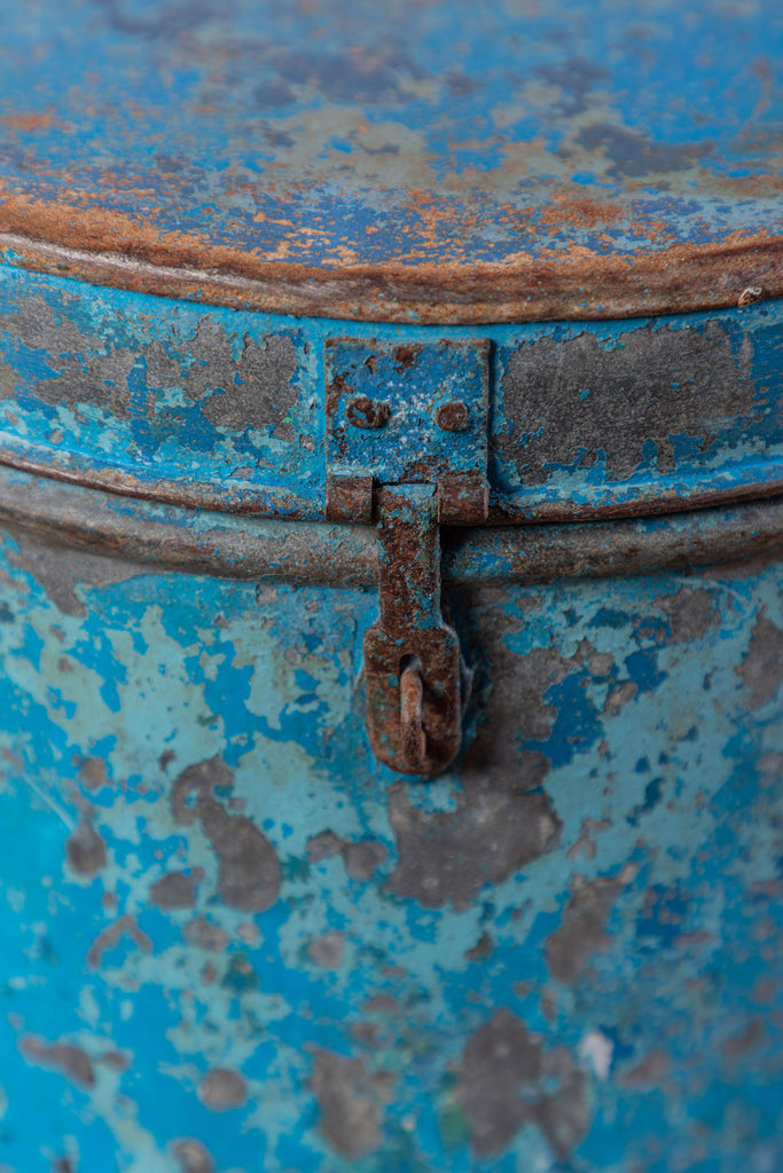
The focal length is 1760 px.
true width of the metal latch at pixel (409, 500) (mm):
26
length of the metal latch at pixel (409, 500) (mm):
73
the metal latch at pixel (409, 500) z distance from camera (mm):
300
